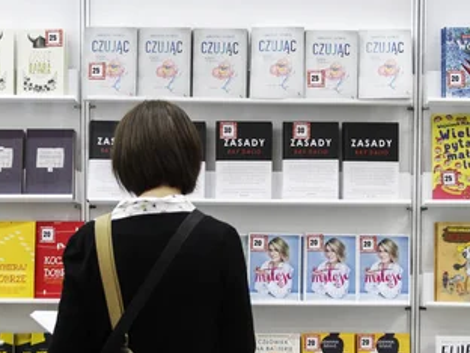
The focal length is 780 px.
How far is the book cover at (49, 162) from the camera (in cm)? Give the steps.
Endpoints: (49, 128), (49, 194)
Actual size ≈ 29.7 cm
Size in pixels = 194 − 128 = 66 px
Distance = focal length × actual size / size in pixels = 780 × 29.7 / 66 = 351.0 cm
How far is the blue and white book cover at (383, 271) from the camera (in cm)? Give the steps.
Endpoints: (383, 235), (383, 300)
Actual size ≈ 29.6 cm
Size in pixels = 300 − 235 = 65 px
Distance = focal length × actual size / size in pixels = 780 × 29.6 / 65 = 355.2 cm
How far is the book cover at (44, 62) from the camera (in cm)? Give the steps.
Endpoints: (41, 29), (41, 96)
Actual size ≈ 30.0 cm
Size in pixels = 96 − 29 = 67 px
Distance = focal length × actual size / size in pixels = 780 × 30.0 / 67 = 349.3 cm
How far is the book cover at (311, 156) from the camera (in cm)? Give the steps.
Endpoints: (310, 121), (311, 200)
Actual size ≈ 35.8 cm
Size in pixels = √((311 − 310)² + (200 − 121)²) = 79 px
Distance = focal length × actual size / size in pixels = 780 × 35.8 / 79 = 353.5 cm
